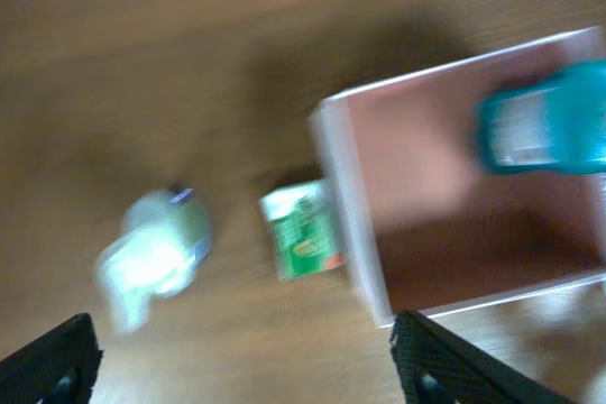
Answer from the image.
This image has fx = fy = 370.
how wide the green packet is?
Answer:
I'd estimate 5.8 cm.
Can u tell how long the green packet is
Answer:
close to 9.1 cm
